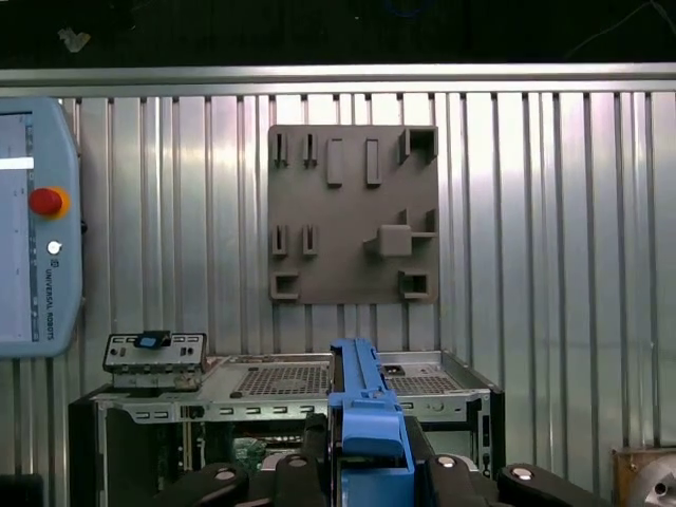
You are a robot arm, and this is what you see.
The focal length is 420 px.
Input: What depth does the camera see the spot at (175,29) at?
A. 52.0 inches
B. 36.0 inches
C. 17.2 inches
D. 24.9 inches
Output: A. 52.0 inches
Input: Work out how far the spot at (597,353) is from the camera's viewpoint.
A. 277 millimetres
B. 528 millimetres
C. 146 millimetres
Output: B. 528 millimetres
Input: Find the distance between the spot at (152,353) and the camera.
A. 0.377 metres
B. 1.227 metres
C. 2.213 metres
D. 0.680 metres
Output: A. 0.377 metres
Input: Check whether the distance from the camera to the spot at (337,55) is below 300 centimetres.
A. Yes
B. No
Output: A. Yes
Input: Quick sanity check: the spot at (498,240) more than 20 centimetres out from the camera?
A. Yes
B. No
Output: A. Yes
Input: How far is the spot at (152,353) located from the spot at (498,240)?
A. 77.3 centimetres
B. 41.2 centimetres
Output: B. 41.2 centimetres
